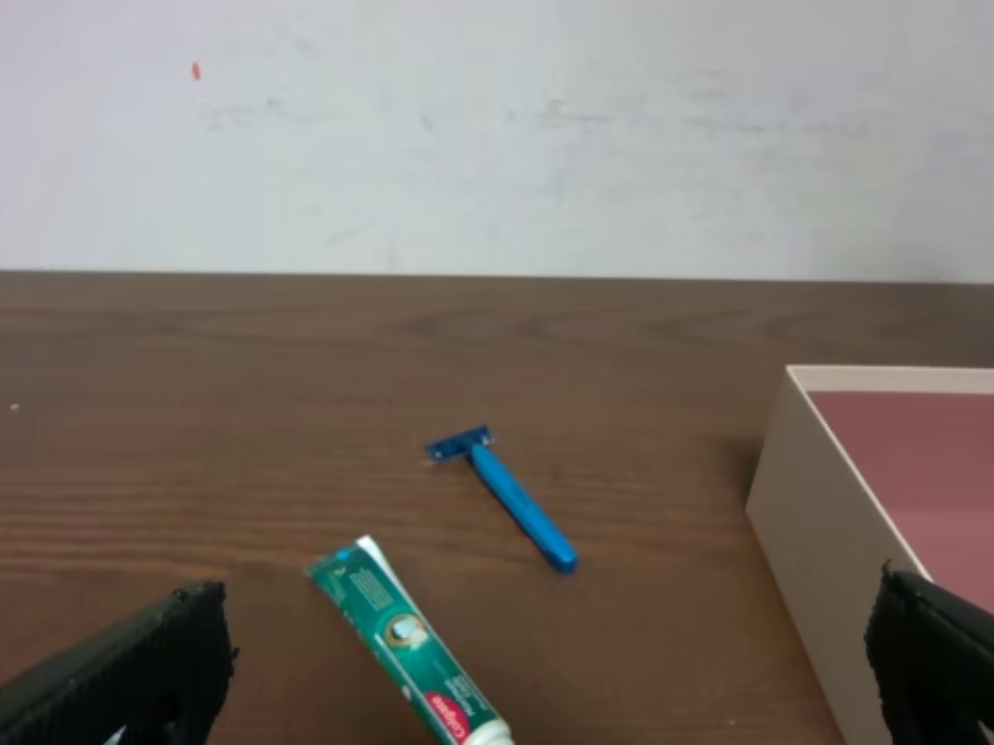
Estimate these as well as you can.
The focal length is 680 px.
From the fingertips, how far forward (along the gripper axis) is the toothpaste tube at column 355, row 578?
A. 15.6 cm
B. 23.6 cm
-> A
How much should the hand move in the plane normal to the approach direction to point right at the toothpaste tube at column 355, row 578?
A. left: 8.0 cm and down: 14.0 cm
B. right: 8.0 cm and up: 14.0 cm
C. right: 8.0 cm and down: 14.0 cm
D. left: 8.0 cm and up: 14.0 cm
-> A
